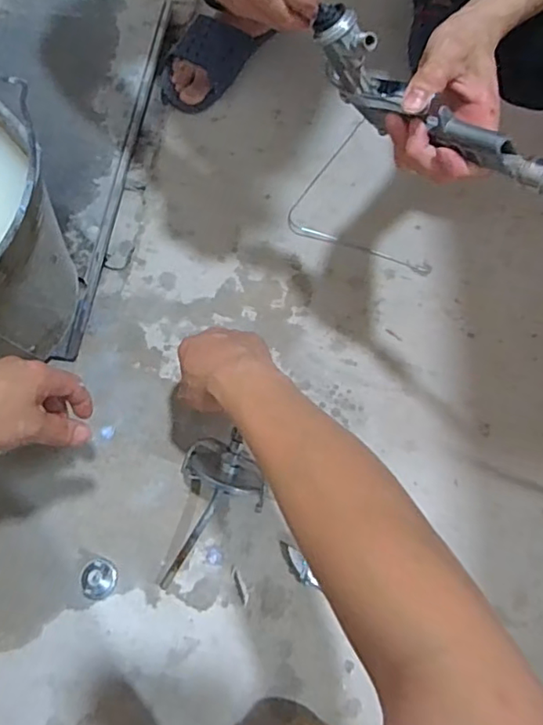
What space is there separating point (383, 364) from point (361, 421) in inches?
3.08

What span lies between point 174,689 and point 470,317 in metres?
0.534

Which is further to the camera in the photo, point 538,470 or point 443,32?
point 538,470

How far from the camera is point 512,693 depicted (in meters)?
0.241

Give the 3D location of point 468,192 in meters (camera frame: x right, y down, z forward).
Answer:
(0.277, -0.240, 0.806)

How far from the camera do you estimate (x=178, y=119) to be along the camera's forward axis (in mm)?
849

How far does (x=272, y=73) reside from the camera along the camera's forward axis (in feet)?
2.843

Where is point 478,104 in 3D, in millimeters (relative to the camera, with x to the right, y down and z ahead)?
(152, -190, 415)

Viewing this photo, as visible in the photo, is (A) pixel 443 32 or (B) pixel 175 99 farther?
(B) pixel 175 99

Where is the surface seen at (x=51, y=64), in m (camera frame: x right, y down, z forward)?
(-0.341, -0.461, 0.840)

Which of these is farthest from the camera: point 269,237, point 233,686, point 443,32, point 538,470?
point 269,237

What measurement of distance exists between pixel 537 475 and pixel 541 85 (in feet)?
1.387

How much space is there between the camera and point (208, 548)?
66.0 cm

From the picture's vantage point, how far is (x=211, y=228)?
30.83 inches

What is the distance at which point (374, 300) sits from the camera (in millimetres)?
755

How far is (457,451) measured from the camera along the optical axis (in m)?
0.698

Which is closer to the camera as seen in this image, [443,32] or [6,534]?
[443,32]

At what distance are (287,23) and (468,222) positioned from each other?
479mm

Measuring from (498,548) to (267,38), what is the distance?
777mm

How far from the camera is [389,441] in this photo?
70.2cm

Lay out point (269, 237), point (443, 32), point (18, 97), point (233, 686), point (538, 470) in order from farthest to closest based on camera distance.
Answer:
point (269, 237) > point (538, 470) > point (233, 686) > point (18, 97) > point (443, 32)

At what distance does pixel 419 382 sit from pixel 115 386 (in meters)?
0.373

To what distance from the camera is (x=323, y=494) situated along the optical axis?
33.9cm
